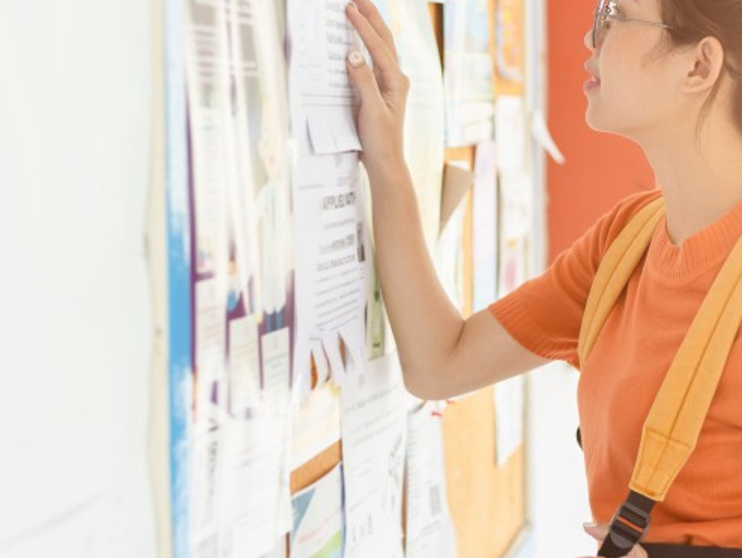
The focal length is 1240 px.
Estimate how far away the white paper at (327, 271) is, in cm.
148.1
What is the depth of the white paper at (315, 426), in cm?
147.2
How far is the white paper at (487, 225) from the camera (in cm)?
236.3
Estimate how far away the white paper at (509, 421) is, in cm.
269.9
